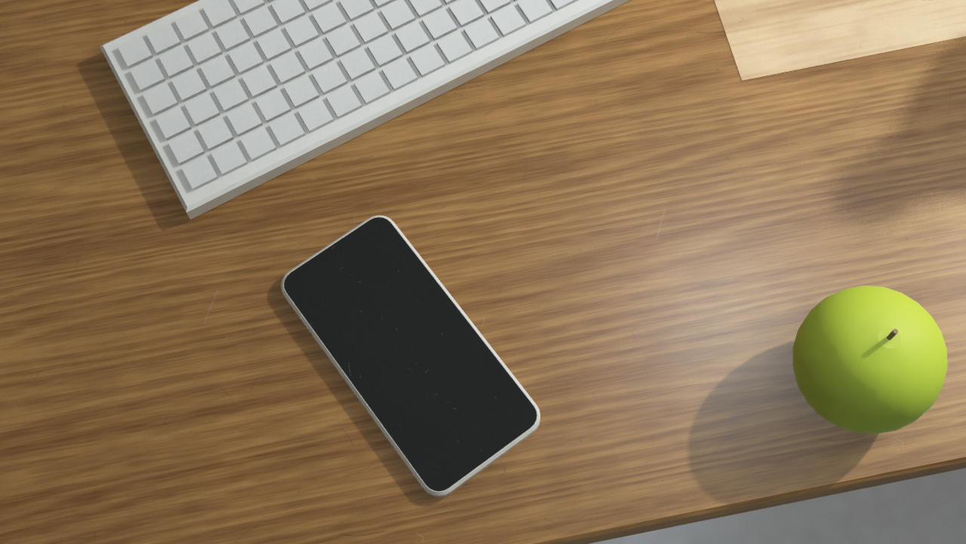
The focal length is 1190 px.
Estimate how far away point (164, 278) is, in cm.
68.8
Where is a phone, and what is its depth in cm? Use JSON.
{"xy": [410, 355], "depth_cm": 66.0}
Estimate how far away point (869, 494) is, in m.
1.238
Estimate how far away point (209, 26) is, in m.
0.735
